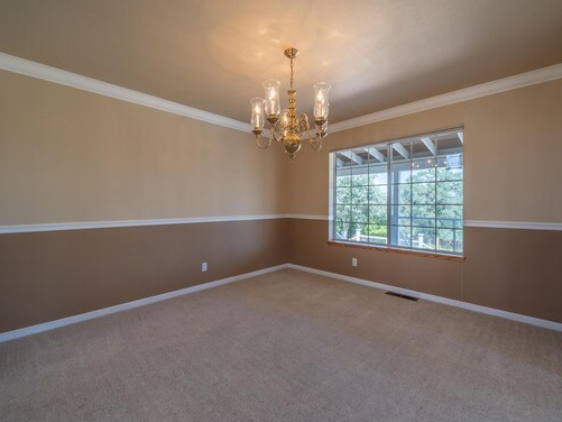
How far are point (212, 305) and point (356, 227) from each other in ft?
8.28

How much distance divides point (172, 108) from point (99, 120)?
35.7 inches

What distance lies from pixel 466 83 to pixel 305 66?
1.89 m

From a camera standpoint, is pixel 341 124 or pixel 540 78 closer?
pixel 540 78

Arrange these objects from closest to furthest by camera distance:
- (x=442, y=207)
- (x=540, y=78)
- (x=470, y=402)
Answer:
(x=470, y=402)
(x=540, y=78)
(x=442, y=207)

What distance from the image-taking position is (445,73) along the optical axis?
2.89 metres

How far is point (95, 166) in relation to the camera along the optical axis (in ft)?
10.7

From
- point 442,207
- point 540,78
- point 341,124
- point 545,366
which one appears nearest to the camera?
point 545,366

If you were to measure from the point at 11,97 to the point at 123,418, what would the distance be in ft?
9.75

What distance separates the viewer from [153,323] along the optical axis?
311cm

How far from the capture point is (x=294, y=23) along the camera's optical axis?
213cm

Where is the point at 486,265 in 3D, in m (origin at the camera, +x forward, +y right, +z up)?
(3.24, 2.39, -0.63)

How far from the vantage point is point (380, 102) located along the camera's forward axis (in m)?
3.76

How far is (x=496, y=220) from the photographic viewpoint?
316 cm

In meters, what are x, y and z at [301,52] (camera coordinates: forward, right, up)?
(2.52, 0.19, 1.42)

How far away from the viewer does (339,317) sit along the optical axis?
3211mm

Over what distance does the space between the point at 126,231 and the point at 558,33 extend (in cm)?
463

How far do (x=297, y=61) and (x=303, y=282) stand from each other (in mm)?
3172

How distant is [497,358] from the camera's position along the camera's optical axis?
2.32 metres

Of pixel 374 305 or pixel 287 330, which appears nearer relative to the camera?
pixel 287 330

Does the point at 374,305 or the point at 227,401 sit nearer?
the point at 227,401

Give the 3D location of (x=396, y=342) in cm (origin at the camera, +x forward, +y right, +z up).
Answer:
(261, 107, -121)

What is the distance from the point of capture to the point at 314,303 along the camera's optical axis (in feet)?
11.9
